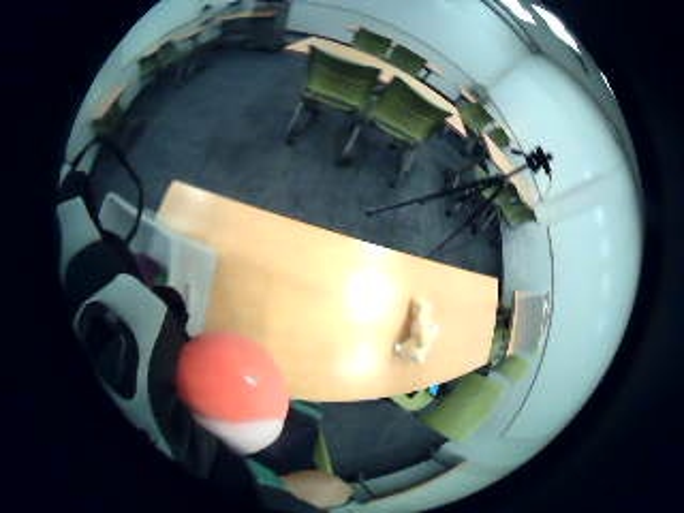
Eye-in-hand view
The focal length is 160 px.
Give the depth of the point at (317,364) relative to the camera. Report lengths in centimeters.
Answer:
33.7 cm
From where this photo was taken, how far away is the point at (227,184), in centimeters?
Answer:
101.0 cm
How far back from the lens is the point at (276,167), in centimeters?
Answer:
116.4 cm
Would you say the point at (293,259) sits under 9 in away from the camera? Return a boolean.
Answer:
False
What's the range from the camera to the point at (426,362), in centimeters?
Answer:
42.3 cm
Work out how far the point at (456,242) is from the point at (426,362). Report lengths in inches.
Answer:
60.8 in
